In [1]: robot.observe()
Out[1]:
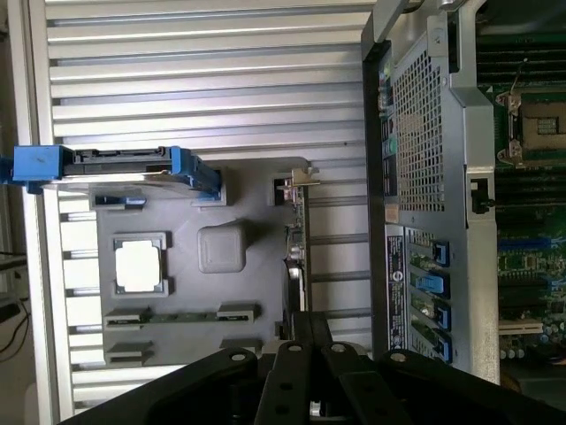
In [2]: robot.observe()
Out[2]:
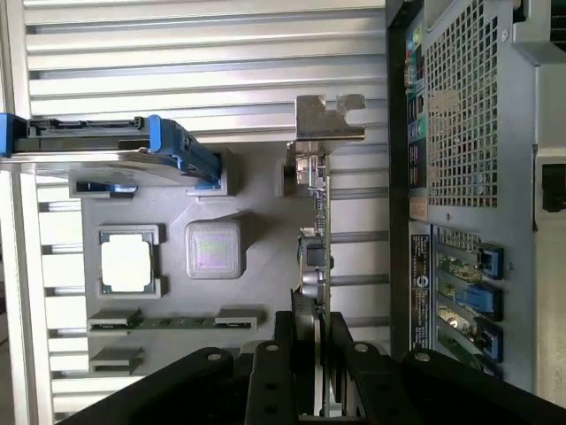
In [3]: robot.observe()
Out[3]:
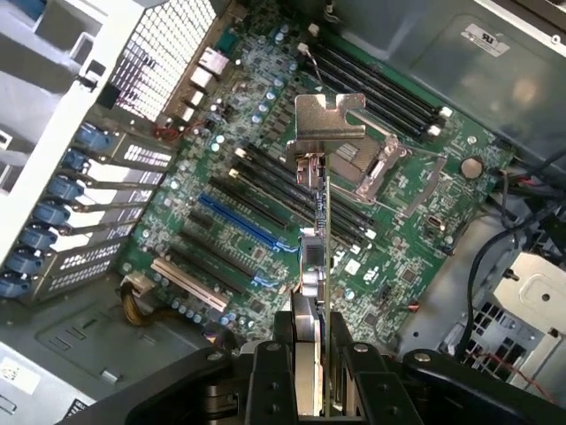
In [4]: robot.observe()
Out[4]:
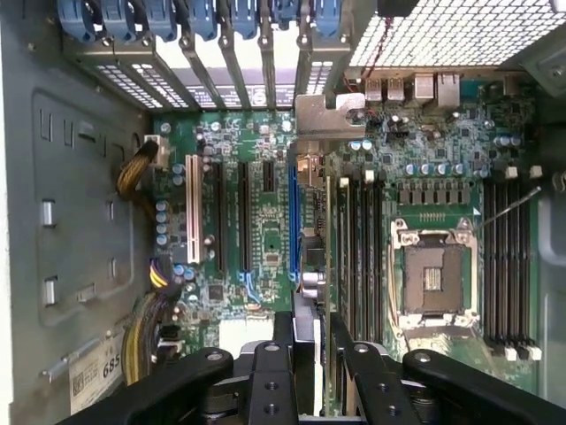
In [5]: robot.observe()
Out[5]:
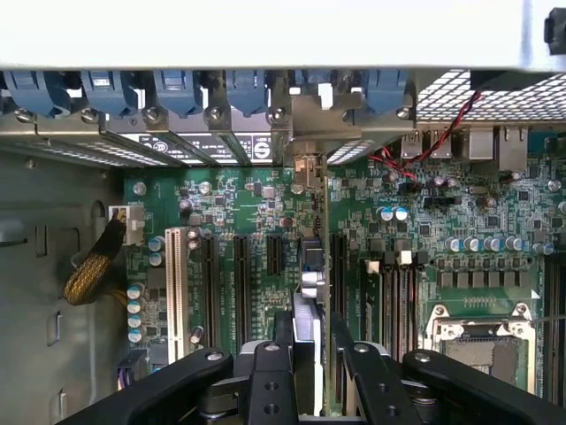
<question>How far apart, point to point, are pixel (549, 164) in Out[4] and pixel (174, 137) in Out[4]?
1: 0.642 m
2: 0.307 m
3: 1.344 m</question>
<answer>2</answer>
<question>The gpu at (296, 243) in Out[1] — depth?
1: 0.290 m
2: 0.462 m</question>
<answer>1</answer>
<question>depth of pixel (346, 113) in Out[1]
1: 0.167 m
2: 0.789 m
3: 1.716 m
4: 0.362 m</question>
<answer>4</answer>
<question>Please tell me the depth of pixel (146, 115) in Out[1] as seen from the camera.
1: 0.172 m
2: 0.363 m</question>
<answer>2</answer>
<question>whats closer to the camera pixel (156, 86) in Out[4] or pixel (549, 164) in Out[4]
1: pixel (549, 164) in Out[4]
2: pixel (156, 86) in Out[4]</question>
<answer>2</answer>
